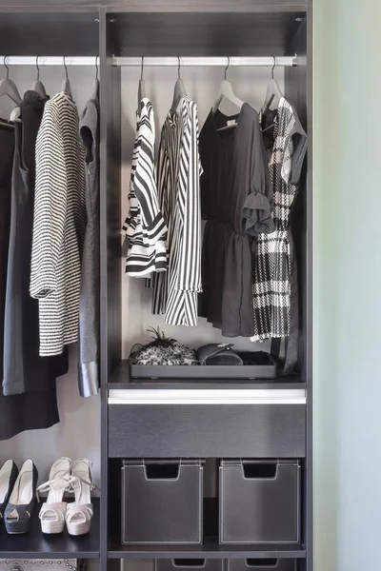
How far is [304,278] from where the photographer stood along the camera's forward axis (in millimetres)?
1600

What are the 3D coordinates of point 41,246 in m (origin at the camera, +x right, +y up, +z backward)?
(-0.41, 0.11, -1.45)

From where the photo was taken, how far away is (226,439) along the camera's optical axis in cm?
158

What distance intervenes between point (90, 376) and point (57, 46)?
1.13 meters

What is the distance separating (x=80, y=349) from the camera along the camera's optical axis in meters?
1.56

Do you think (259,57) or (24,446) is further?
(24,446)

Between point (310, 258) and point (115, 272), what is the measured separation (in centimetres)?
64

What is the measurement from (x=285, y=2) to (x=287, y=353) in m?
1.06

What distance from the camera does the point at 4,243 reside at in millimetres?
1594

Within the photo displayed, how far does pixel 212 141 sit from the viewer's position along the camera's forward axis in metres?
1.80

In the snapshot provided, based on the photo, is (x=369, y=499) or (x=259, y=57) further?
(x=259, y=57)

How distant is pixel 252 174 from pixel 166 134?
1.43 ft

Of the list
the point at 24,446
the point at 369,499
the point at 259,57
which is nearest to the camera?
the point at 369,499

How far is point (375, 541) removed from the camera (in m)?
1.34

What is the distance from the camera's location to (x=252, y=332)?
1581mm

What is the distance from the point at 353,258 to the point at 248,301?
0.33 metres

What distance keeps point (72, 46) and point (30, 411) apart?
4.10 feet

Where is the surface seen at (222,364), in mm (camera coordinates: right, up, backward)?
(101, -249, -1674)

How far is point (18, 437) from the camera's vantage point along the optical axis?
80.2 inches

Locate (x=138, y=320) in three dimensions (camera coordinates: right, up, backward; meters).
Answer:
(-0.20, -0.13, -2.01)

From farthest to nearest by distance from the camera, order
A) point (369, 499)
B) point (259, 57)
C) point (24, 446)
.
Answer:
point (24, 446) > point (259, 57) > point (369, 499)

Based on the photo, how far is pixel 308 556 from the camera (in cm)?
157
